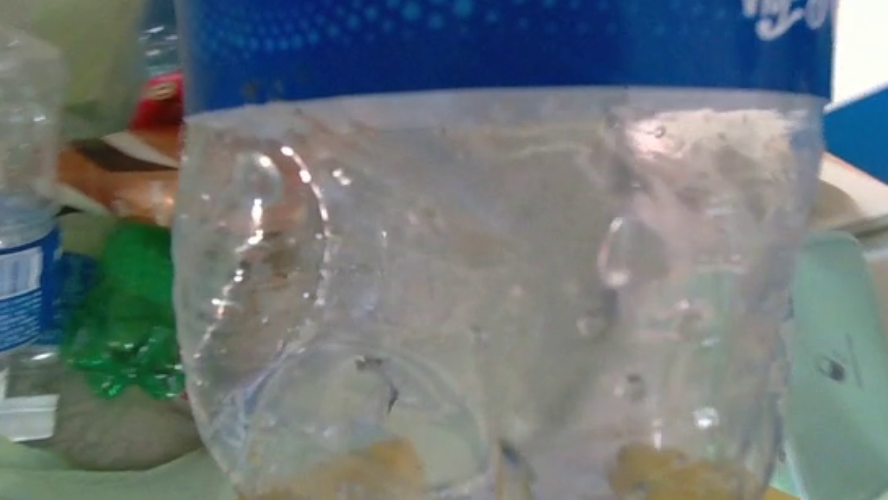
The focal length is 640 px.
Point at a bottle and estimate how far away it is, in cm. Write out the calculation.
Location: (23, 75)
Edge pixels: (23, 35), (23, 352)
Size in pixels = 352 − 35 = 317 px
Actual size ≈ 13.1 cm
Depth = focal length × actual size ÷ size in pixels = 640 × 13.1 ÷ 317 = 26.4 cm
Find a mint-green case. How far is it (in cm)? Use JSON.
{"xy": [851, 438], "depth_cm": 59.5}
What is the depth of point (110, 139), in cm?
28.6
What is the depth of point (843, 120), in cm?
56.6
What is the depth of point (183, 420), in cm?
36.3
